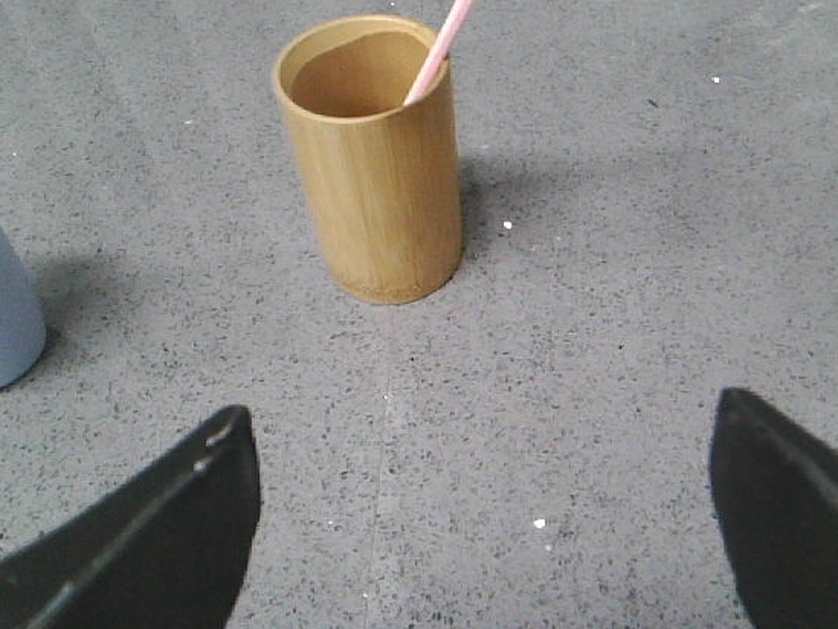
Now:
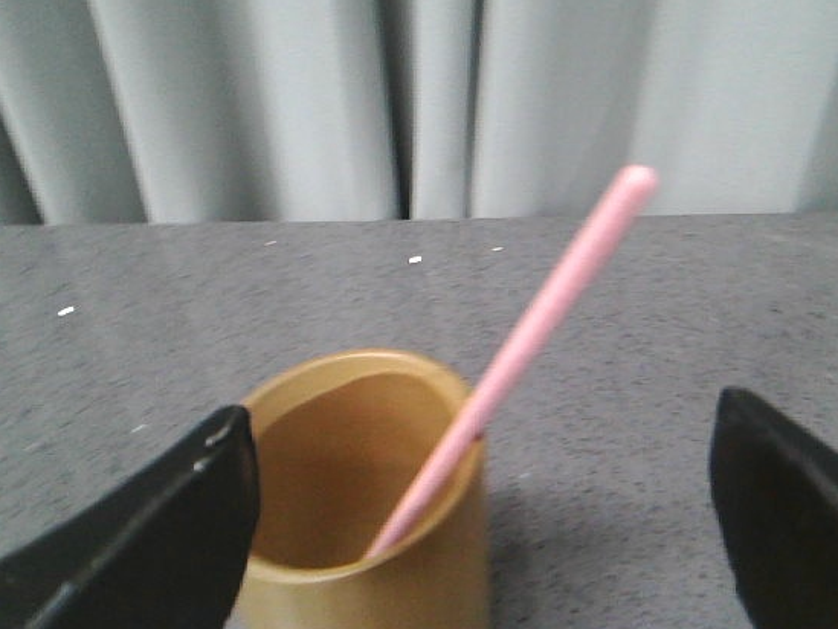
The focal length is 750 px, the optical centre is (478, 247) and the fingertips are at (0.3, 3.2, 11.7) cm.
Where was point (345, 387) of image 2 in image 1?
[355, 42]
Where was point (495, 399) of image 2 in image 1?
[457, 24]
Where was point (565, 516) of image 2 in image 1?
[513, 169]
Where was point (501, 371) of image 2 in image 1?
[461, 6]
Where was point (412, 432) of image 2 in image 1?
[404, 80]
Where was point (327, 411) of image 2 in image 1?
[344, 59]
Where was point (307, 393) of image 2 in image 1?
[328, 44]
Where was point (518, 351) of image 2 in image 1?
out of view
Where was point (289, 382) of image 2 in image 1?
[311, 37]
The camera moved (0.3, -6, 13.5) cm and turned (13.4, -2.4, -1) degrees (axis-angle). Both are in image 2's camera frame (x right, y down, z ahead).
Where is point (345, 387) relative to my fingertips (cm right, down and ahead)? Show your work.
Same point in image 1: (355, 42)
Lens distortion: small
With the camera's turn undone = (355, 42) rotated by (-13.4, 2.4, 1) degrees = (393, 221)
Shift in y = 221 − 387 = -166 px
Pixels from centre = 221 − 247 = -26 px
Depth = (focal length × move down − pixels from centre × move ahead) ÷ shift = (750 × (-6) − (-26) × 13.5) ÷ (-166) = (-4500 − (-351)) ÷ (-166) = -4149 ÷ (-166) = 25.0 cm
Right of the camera = (x − centre x) × depth ÷ focal length = (345 − 478) × 25.0 ÷ 750 = -4.4 cm
Down from the camera = (y − centre y) × depth ÷ focal length = (387 − 247) × 25.0 ÷ 750 = 4.7 cm
From the fingertips = (right, down, depth) − fingertips = (-4.4, 4.7, 25.0) − (0.3, 3.2, 11.7) = (-4.7, 1.5, 13.3) cm
Between the fingers? no
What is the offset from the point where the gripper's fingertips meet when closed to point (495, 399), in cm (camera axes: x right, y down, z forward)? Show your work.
Same point in image 1: (457, 24)
Lens distortion: small
With the camera's turn undone = (457, 24) rotated by (-13.4, 2.4, 1) degrees = (491, 206)
Shift in y = 206 − 399 = -193 px
Pixels from centre = 206 − 247 = -41 px
Depth = (focal length × move down − pixels from centre × move ahead) ÷ shift = (750 × (-6) − (-41) × 13.5) ÷ (-193) = (-4500 − (-553.5)) ÷ (-193) = -3946.5 ÷ (-193) = 20.4 cm
Right of the camera = (x − centre x) × depth ÷ focal length = (495 − 478) × 20.4 ÷ 750 = 0.5 cm
Down from the camera = (y − centre y) × depth ÷ focal length = (399 − 247) × 20.4 ÷ 750 = 4.1 cm
From the fingertips = (right, down, depth) − fingertips = (0.5, 4.1, 20.4) − (0.3, 3.2, 11.7) = (0.2, 0.9, 8.7) cm
Between the fingers? no
